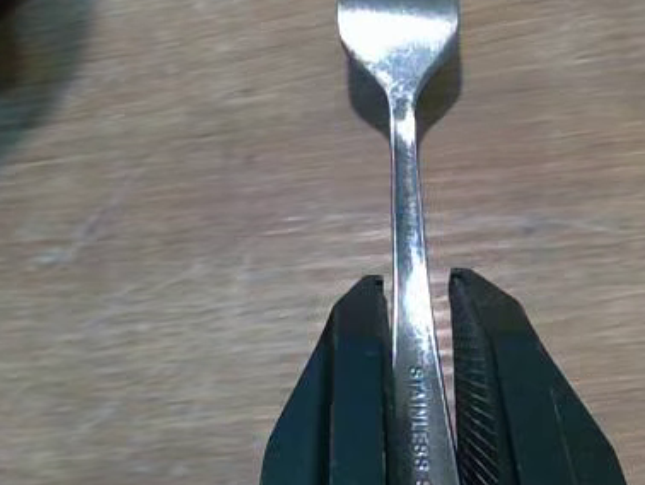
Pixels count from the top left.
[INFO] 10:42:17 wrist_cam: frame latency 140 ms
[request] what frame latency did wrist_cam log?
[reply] 140 ms
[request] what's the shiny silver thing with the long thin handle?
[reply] It's a metal utensil that looks like a fork, with its tip out of frame.
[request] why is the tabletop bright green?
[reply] It's not green, it's brownish wood grain
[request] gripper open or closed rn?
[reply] Partly open
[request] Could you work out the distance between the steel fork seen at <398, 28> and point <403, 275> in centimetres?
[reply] 5.2 cm.
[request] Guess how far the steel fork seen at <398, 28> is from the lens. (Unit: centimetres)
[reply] 13.6 cm.
